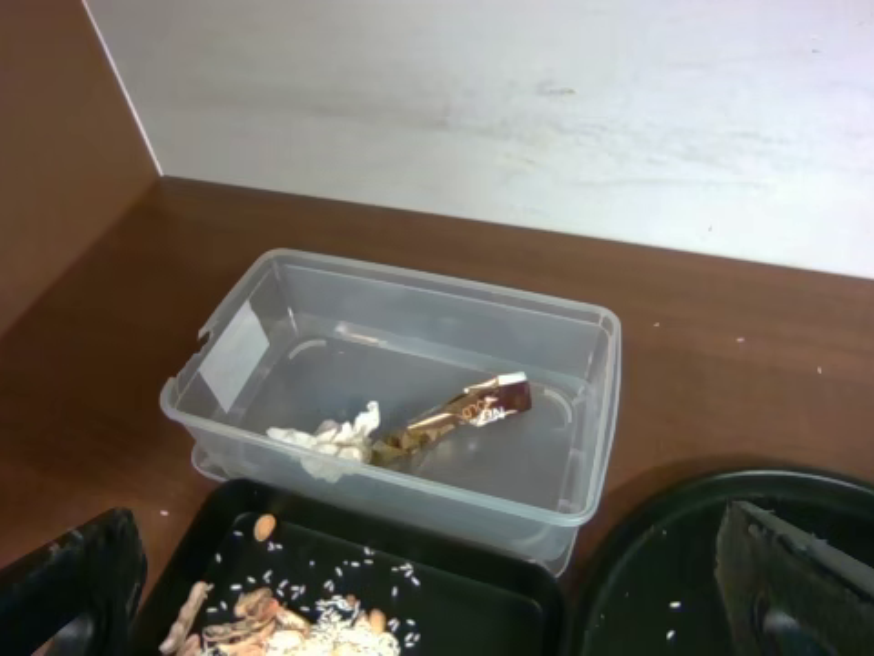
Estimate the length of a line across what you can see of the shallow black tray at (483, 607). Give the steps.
Physical size ≈ 26.5 cm
Edge pixels: (166, 568), (541, 568)
Size in the image = 541 − 166 = 375 px
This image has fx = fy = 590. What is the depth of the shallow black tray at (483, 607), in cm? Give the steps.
Distance = focal length × physical size ÷ size in the image = 590 × 26.5 ÷ 375 = 41.7 cm
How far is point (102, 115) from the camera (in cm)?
70.1
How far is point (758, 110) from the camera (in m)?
0.534
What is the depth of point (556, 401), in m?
0.527
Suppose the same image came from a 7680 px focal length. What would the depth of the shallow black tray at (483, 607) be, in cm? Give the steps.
Distance = focal length × physical size ÷ size in the image = 7680 × 26.5 ÷ 375 = 542.7 cm
